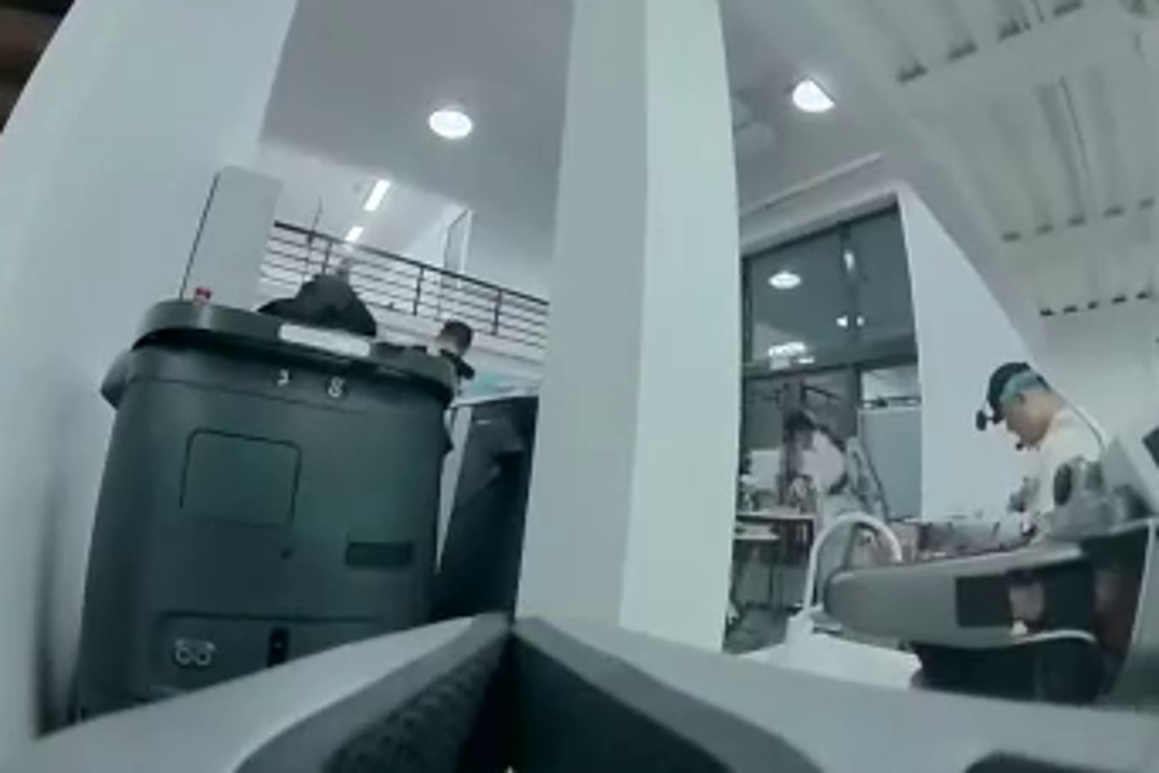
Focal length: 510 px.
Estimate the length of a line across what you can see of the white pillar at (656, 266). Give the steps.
Actual size ≈ 29.6 cm
Endpoints: (553, 256), (738, 274)
Apparent size = √((738 − 553)² + (274 − 256)²) = 186 px
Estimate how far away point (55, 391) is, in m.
0.662
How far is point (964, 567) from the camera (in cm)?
14.9
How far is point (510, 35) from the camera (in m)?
4.415
